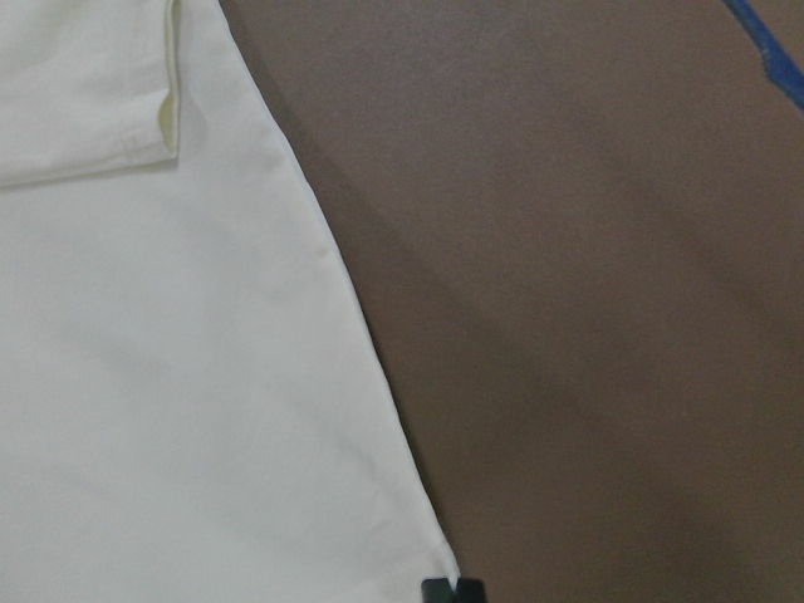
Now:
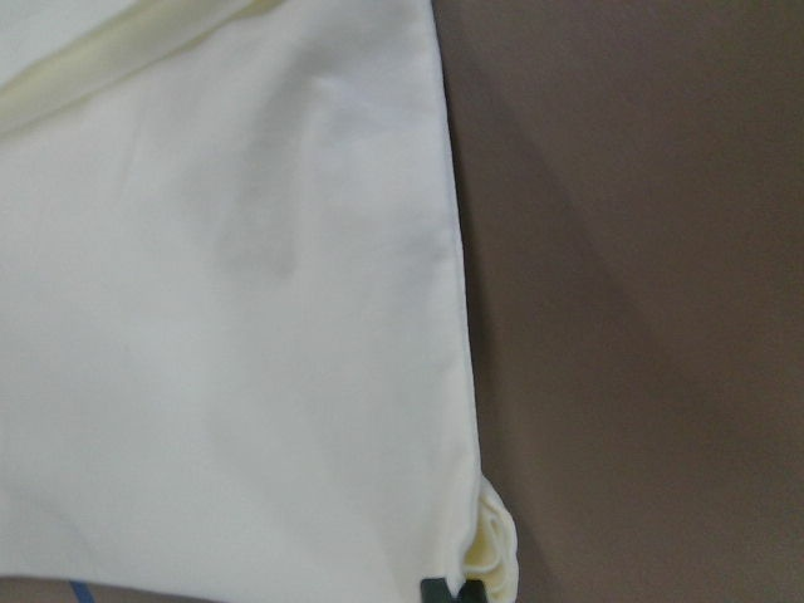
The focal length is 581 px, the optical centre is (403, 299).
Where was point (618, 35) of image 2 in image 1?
out of view
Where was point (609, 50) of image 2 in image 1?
out of view
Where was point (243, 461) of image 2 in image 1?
[119, 353]
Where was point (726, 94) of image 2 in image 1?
out of view
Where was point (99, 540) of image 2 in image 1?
out of view
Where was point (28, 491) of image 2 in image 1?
out of view
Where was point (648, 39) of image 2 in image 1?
out of view
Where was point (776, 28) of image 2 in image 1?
out of view
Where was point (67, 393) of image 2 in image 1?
out of view
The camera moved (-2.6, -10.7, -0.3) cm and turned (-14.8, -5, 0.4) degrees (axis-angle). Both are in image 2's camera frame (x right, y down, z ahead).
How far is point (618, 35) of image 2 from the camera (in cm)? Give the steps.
Match in image 1: out of view, so can't triangulate
Depth by eye: about 18.6 cm
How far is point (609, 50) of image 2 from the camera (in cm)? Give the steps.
Match in image 1: out of view, so can't triangulate
Depth by eye: about 18.7 cm
